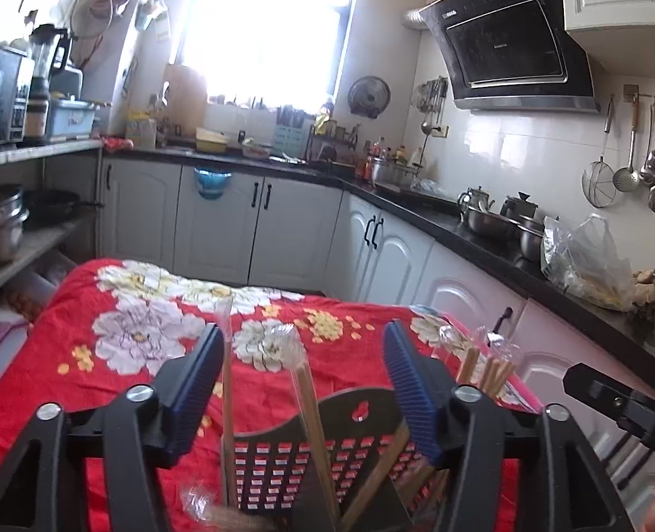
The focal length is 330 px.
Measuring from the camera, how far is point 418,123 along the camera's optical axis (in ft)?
6.54

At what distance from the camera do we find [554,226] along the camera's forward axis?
0.57m

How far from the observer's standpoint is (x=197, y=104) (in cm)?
176.1

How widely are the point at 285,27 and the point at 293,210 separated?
1.35m

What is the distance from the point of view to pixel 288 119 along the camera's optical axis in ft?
6.42

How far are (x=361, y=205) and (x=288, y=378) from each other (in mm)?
1164

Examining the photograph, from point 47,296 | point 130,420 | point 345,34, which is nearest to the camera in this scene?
point 130,420

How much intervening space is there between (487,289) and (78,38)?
213.1cm

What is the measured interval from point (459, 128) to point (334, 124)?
792 millimetres

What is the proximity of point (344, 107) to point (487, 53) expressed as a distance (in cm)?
108.5

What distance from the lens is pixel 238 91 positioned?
186.8cm

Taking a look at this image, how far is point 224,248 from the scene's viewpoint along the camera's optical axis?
160.7 cm

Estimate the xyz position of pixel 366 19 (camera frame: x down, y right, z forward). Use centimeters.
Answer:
(-172.3, 31.6, 183.6)

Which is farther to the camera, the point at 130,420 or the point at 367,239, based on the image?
the point at 367,239

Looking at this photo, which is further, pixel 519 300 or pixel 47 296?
pixel 47 296

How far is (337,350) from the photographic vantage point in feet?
1.60

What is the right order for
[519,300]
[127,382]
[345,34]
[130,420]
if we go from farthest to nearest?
[345,34] → [519,300] → [127,382] → [130,420]

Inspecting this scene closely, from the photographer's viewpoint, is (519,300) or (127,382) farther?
(519,300)

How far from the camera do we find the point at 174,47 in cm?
160.6

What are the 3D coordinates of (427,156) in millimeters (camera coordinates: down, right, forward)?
(-671, 632, 1908)

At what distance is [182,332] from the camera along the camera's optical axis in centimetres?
42.5

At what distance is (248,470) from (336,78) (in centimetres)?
228.7

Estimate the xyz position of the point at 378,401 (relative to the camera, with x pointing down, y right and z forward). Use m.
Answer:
(0.087, 0.034, 0.197)
